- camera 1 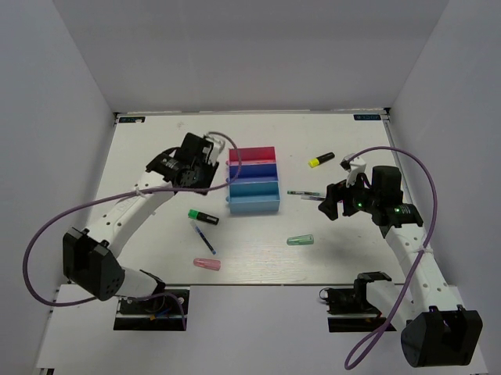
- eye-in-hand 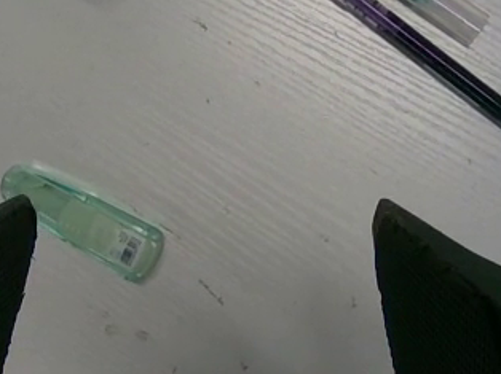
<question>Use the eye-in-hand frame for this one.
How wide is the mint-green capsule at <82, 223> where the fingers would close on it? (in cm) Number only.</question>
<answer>2.8</answer>
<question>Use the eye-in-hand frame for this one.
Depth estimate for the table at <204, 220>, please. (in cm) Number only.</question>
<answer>29.3</answer>
